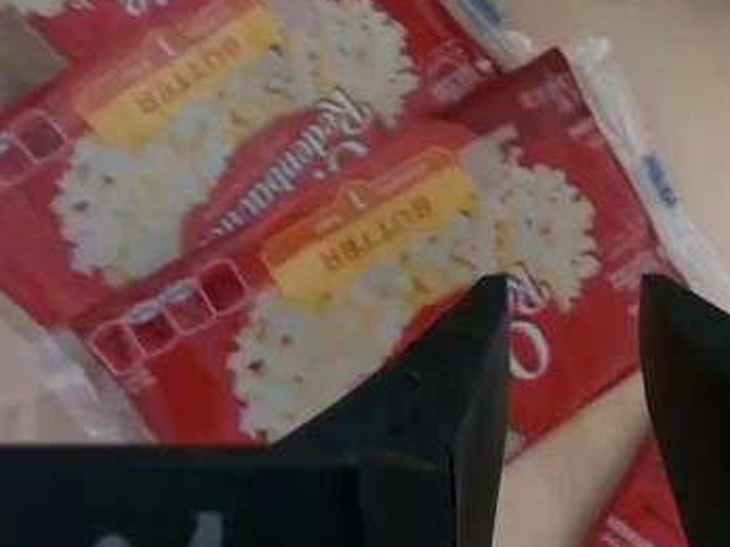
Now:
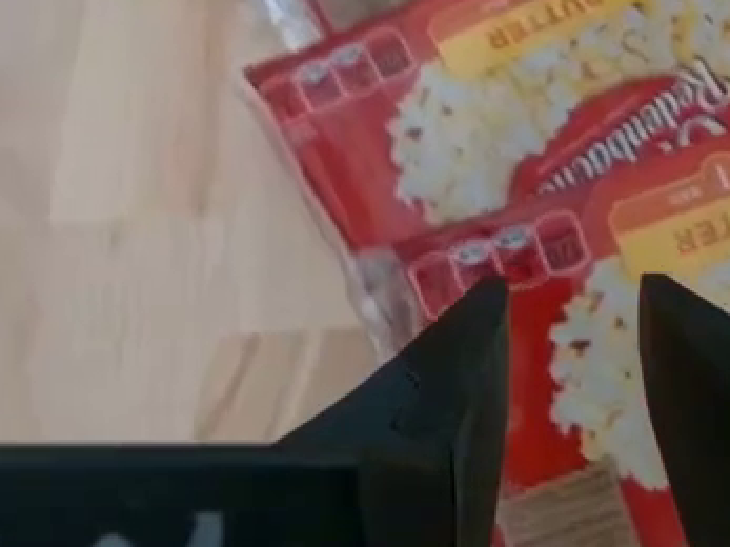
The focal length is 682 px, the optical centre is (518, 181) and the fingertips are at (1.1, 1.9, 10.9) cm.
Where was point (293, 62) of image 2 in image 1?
out of view
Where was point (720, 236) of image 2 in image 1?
[361, 250]
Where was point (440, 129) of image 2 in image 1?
[104, 198]
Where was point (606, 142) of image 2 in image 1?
[265, 179]
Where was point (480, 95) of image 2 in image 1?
[138, 159]
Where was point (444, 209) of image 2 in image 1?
[124, 271]
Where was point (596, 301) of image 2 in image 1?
[263, 328]
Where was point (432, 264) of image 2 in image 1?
[107, 330]
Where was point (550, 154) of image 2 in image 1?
[214, 201]
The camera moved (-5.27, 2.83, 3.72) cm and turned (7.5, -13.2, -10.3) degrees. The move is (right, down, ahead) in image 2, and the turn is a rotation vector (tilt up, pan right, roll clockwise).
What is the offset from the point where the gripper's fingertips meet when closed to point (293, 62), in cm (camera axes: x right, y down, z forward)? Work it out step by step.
Same point in image 1: out of view, so can't triangulate
Depth ≈ 18.1 cm
Right of the camera = (x − centre x) × depth / focal length = (293 − 518) × 18.1 / 682 = -6.0 cm
Down from the camera = (y − centre y) × depth / focal length = (62 − 181) × 18.1 / 682 = -3.2 cm
Offset = (right, down, depth) − fingertips = (-6.0, -3.2, 18.1) − (1.1, 1.9, 10.9) = (-7.1, -5.1, 7.2) cm
Is that point where the fingertips would close? no
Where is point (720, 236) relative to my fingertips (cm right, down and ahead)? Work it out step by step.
Same point in image 1: (361, 250)
Lens distortion: small
With the camera's turn undone = (361, 250) rotated by (-7.5, 13.2, 10.3) degrees = (501, 323)
Parallax in x = 501 − 720 = -219 px
Pixels from centre = 501 − 518 = -17 px
Depth = (focal length × move right − pixels from centre × move ahead) / parallax = (682 × (-5.27) − (-17) × 3.72) / (-219) = (-3594.14 − (-63.24)) / (-219) = -3530.9 / (-219) = 16.1 cm
Right of the camera = (x − centre x) × depth / focal length = (720 − 518) × 16.1 / 682 = 4.8 cm
Down from the camera = (y − centre y) × depth / focal length = (236 − 181) × 16.1 / 682 = 1.3 cm
Offset = (right, down, depth) − fingertips = (4.8, 1.3, 16.1) − (1.1, 1.9, 10.9) = (3.7, -0.6, 5.2) cm
Is that point where the fingertips would close? no
